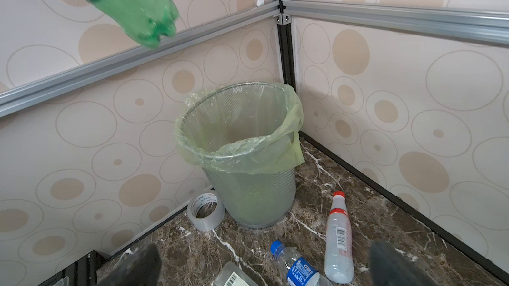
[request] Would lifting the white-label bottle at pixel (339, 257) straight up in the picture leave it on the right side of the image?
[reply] Yes
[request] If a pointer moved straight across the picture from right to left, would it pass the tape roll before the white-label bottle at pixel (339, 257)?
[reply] No
